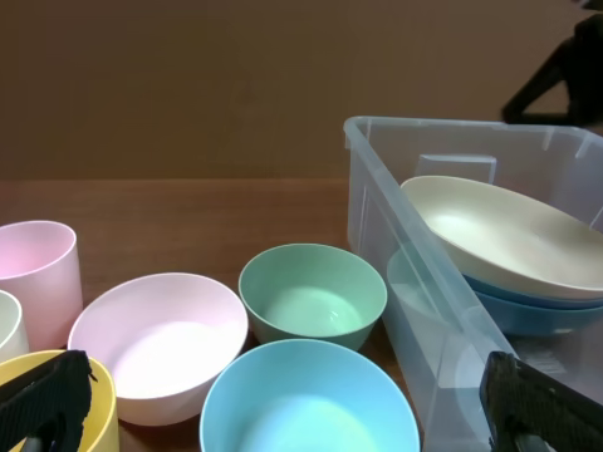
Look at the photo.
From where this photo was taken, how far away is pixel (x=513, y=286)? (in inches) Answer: 11.8 inches
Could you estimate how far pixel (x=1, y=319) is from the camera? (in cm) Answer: 23.9 centimetres
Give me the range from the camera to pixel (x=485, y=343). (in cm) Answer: 16.4 centimetres
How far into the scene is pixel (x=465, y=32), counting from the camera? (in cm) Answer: 55.9 centimetres
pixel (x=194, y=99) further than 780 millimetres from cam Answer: no
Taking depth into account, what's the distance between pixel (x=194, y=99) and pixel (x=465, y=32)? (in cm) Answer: 38.1 centimetres
